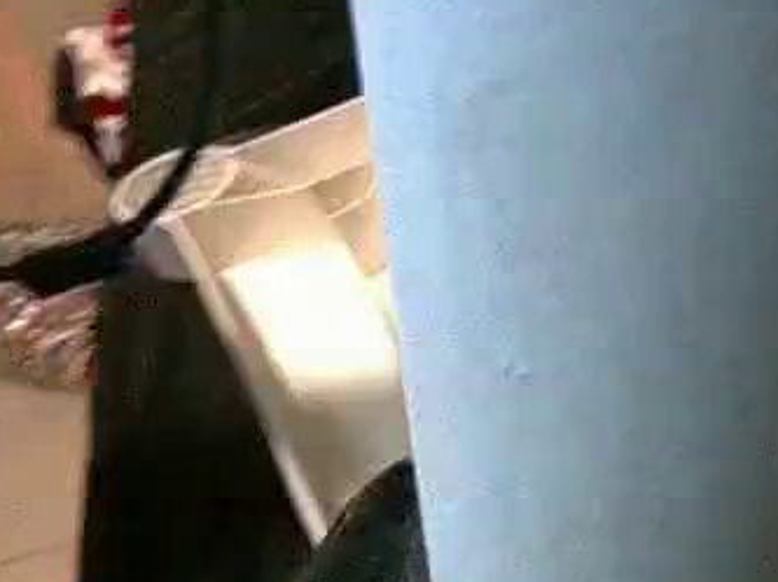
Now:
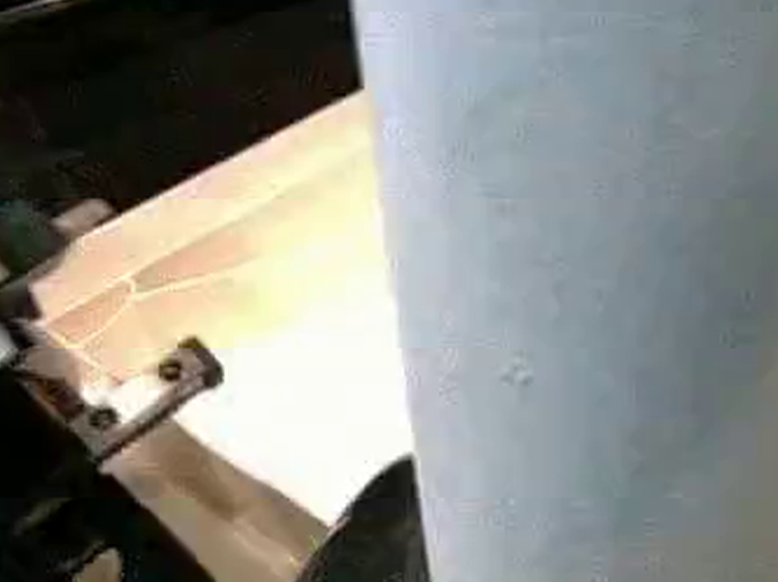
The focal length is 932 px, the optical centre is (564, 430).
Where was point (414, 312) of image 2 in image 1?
on the gripper
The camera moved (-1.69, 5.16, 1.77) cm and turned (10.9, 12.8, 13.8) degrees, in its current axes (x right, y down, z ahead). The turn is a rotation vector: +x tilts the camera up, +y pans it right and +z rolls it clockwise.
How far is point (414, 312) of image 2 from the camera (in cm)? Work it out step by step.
Same point in image 1: it moves with the camera, so can't triangulate
Depth by eye ≈ 5.8 cm
